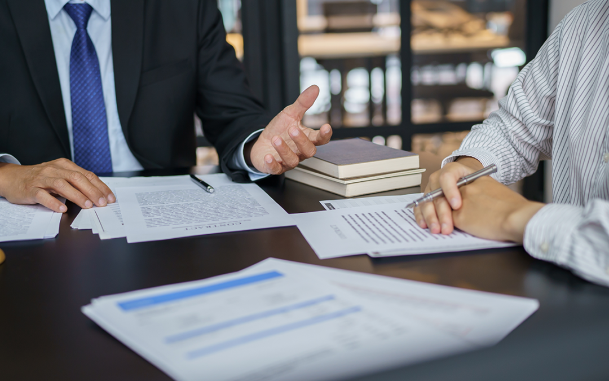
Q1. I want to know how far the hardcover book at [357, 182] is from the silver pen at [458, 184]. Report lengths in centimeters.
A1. 17.9 cm

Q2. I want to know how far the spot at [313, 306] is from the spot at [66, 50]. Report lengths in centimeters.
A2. 92.3 cm

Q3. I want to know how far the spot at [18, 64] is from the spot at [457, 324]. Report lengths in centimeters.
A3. 98.8 cm

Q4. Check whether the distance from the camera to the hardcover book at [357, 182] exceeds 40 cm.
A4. Yes

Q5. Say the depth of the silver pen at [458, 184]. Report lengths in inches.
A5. 32.9 in

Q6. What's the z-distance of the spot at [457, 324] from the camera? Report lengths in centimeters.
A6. 58.2 cm

